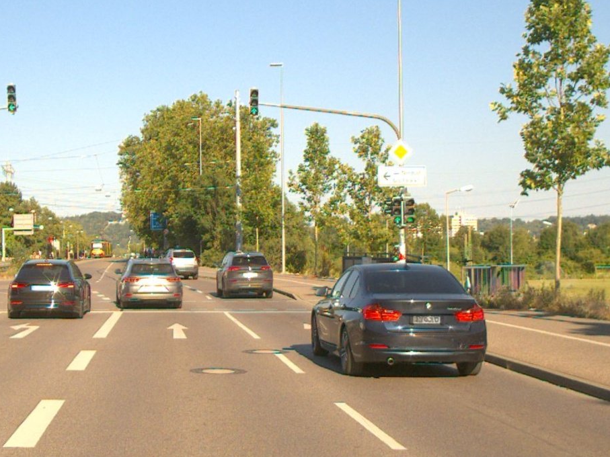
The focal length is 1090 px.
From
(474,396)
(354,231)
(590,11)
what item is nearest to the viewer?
(474,396)

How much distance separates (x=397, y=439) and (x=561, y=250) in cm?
2073

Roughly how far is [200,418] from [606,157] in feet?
64.0

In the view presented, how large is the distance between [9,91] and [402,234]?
15891 mm

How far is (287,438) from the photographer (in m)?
9.27

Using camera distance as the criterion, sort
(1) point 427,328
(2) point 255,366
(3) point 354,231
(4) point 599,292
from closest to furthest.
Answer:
(1) point 427,328 → (2) point 255,366 → (4) point 599,292 → (3) point 354,231

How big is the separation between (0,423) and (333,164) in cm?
5285

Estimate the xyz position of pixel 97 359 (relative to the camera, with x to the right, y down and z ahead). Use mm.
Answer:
(-3108, 1875, 16028)

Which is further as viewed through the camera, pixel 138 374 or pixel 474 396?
pixel 138 374

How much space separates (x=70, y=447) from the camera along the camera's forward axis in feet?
28.1

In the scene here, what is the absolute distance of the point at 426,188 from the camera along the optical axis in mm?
35505

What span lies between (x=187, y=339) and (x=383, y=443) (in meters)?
11.8

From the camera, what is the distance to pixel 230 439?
9161 mm

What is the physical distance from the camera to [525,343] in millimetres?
17921

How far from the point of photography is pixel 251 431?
965cm

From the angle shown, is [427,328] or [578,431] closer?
[578,431]

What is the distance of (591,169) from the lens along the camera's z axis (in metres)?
29.4

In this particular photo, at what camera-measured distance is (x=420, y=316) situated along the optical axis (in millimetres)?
13083

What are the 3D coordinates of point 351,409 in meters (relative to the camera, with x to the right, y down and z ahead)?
(0.47, 1.75, 11.02)

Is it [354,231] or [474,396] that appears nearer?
[474,396]

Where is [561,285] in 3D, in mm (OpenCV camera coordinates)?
(6666, 1414, 29043)

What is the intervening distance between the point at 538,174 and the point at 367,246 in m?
23.2

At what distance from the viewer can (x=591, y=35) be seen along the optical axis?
29.6 meters
